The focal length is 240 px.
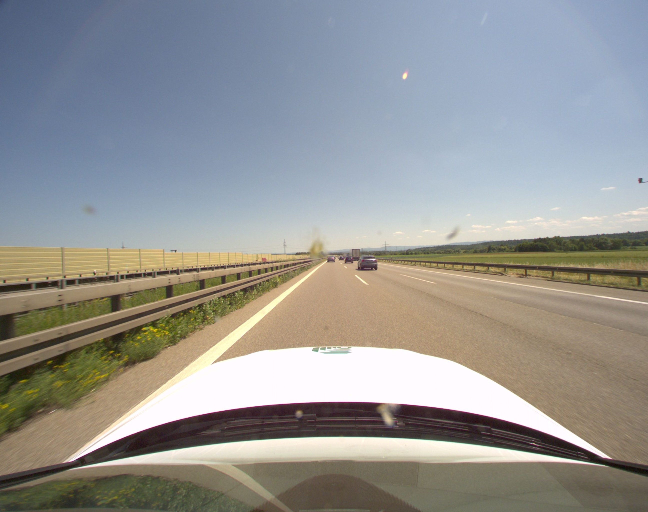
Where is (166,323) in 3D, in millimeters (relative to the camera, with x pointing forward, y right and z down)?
(4329, -2889, 1223)

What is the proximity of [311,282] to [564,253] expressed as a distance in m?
100

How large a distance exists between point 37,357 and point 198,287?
5418mm

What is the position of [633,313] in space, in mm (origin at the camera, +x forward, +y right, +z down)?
(5983, 7519, 1444)

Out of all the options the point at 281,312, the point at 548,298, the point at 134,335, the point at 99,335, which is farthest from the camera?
the point at 548,298

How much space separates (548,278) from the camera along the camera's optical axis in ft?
46.3

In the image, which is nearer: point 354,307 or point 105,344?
point 105,344

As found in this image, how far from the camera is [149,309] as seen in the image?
4.21m

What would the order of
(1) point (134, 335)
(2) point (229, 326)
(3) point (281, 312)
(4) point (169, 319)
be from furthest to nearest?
(3) point (281, 312)
(2) point (229, 326)
(4) point (169, 319)
(1) point (134, 335)

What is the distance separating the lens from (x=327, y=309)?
22.6 ft

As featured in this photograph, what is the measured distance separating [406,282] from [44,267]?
109ft

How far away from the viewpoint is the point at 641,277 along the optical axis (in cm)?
1178

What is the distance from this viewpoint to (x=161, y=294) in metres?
6.57

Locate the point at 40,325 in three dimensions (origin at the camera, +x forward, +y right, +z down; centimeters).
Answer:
(360, -427, 104)

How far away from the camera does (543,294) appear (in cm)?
887

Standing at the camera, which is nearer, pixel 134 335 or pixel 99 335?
pixel 99 335

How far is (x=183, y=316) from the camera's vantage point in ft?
15.3

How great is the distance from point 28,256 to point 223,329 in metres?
30.6

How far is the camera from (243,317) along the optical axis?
6.11 meters

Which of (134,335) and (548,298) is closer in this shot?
(134,335)

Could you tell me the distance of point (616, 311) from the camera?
6240mm

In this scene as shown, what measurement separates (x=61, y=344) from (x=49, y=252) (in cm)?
3221

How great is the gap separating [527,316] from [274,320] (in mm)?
6065
